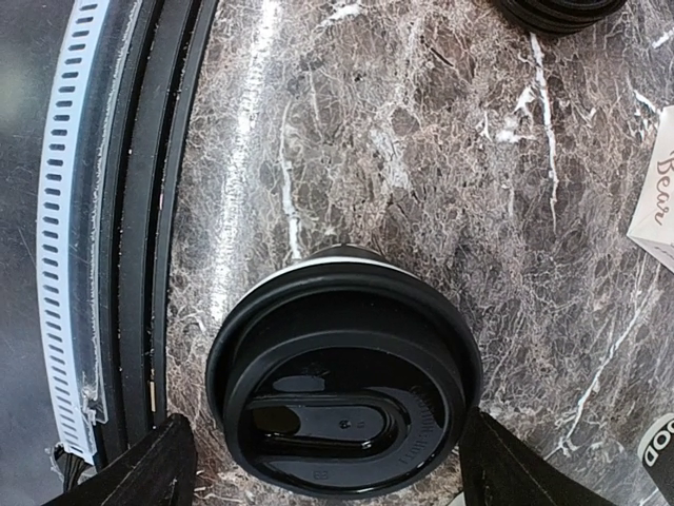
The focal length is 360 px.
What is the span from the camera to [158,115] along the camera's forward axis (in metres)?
0.20

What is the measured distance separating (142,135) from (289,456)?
8.10 inches

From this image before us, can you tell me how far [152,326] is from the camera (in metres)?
0.23

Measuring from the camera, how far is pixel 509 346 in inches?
8.67

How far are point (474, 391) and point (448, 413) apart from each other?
14 millimetres

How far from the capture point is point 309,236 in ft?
0.70

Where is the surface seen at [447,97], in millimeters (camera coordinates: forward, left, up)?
(192, -71, 92)

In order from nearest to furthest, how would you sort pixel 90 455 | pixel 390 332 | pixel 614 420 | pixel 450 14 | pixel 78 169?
pixel 390 332, pixel 450 14, pixel 78 169, pixel 614 420, pixel 90 455

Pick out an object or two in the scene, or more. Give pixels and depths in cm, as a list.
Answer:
- lid (326, 469): 10.0 cm

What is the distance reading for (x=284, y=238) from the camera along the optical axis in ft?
0.70

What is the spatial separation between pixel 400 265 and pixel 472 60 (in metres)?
0.14

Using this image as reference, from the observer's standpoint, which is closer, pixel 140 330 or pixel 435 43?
pixel 435 43

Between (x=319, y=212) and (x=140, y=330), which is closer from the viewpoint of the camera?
(x=319, y=212)

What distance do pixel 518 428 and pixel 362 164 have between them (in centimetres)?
23.1

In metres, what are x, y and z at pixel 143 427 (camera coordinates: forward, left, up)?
(0.250, 0.152, -0.144)

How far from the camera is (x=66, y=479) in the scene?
10.67 inches

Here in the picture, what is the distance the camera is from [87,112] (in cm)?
20.0

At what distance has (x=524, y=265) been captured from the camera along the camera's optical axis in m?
0.21
